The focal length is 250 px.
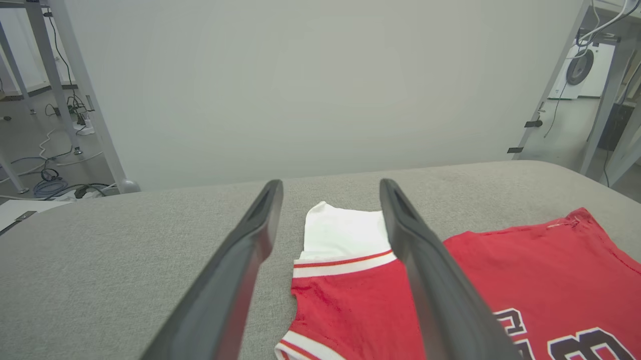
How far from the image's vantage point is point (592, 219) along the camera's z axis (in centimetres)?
33.3

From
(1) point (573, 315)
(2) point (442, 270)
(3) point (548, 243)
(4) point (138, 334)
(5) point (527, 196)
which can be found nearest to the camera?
(2) point (442, 270)

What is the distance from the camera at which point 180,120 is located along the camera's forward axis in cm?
56.4

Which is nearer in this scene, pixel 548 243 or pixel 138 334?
pixel 138 334

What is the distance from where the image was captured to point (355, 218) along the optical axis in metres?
0.326

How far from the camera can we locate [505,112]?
726mm

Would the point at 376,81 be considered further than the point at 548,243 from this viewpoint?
Yes

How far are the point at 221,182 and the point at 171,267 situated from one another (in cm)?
42.9

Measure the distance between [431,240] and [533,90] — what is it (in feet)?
2.982

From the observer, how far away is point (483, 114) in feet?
2.334

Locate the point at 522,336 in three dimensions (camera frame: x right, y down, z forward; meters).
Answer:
(0.181, 0.148, 0.207)

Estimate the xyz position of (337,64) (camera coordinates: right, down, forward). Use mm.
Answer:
(42, -246, 563)

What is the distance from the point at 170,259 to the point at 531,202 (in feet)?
1.751

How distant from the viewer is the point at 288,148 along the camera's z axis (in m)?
0.651

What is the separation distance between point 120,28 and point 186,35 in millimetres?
121

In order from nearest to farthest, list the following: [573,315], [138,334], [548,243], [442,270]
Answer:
[442,270] < [138,334] < [573,315] < [548,243]

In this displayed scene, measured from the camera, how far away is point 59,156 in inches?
48.29

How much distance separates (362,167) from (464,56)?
387mm

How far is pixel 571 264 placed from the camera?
0.912ft

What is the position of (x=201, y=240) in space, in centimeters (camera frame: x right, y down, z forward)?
(-14.1, 8.3, 28.9)

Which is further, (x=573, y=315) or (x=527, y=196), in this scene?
(x=527, y=196)

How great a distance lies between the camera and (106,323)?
0.202 metres

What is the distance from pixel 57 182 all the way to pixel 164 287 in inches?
49.46
